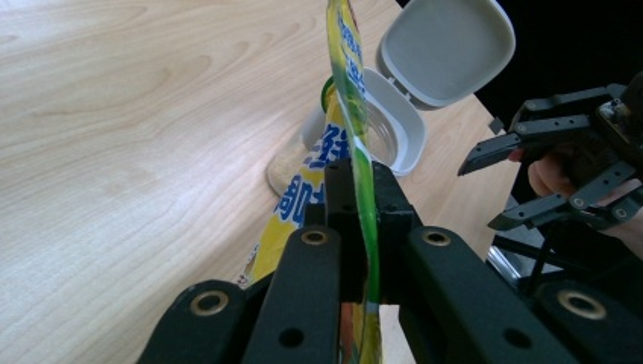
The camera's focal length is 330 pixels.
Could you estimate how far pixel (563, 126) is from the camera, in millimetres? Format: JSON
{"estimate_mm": 216}
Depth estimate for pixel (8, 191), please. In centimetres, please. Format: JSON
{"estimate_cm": 19}
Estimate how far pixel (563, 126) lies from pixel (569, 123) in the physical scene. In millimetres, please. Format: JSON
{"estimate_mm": 5}
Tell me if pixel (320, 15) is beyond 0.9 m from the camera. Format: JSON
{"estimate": false}
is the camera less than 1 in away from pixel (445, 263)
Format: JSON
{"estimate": false}
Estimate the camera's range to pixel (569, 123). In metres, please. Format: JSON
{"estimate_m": 0.22}
